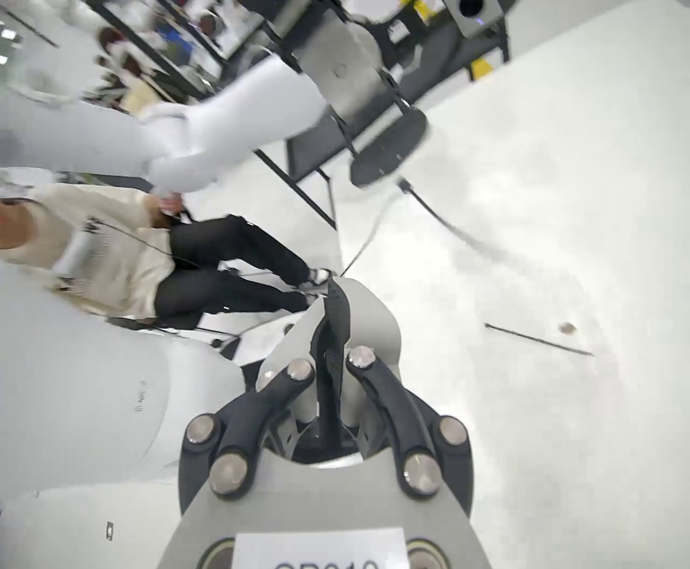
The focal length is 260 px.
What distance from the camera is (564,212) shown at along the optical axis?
0.289 metres

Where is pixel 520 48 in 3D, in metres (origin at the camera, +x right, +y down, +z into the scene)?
(0.754, -0.957, 0.989)

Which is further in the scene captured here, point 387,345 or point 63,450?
point 63,450

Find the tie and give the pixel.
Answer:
[432, 210]

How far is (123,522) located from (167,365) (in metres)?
1.953

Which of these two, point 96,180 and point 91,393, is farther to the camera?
point 96,180

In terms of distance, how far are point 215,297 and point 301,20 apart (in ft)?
2.412

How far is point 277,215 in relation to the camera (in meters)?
1.430

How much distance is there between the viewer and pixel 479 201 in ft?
1.140

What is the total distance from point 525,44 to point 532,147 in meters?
1.152

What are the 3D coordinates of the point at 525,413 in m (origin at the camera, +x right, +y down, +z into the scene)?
(0.185, 0.134, 0.249)

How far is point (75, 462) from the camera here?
0.853 ft

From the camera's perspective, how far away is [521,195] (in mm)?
321

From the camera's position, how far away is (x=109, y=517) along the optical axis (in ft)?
4.766

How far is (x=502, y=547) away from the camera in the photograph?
0.220 meters

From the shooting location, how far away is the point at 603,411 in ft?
0.712

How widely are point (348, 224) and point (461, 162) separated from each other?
19.9 cm

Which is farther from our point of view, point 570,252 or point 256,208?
point 256,208
